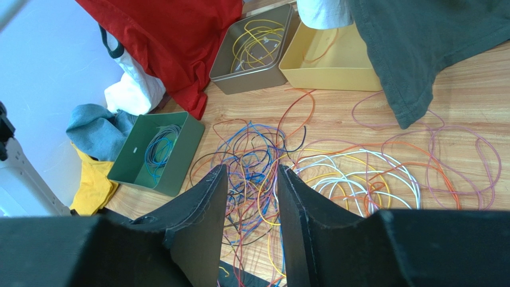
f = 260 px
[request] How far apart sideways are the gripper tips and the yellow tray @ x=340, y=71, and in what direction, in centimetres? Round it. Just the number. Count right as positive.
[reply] +14
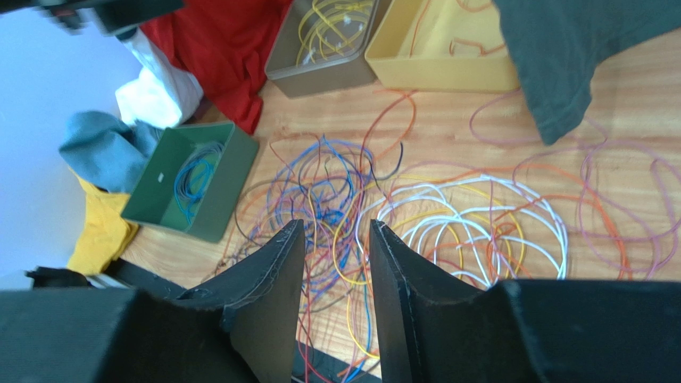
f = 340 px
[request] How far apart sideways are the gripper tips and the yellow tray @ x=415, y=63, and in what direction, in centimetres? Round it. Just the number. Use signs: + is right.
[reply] +9
